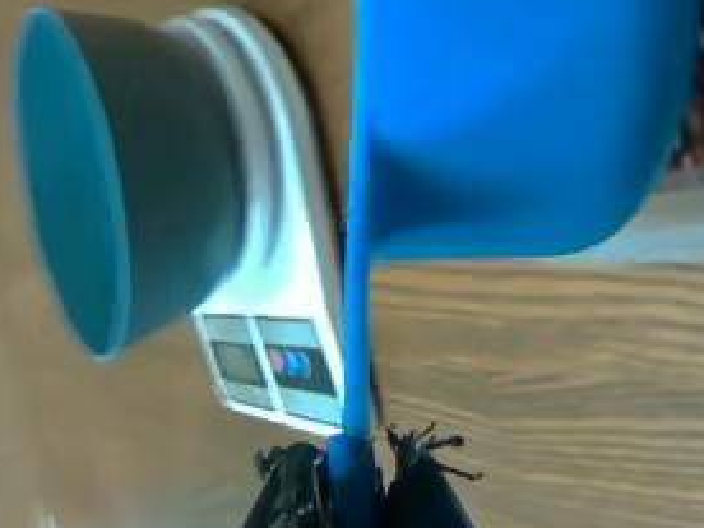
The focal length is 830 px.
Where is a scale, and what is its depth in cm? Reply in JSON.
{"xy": [269, 317], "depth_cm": 42.3}
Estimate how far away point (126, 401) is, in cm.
71.9
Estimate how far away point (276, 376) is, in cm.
43.3
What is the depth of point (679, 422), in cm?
25.3
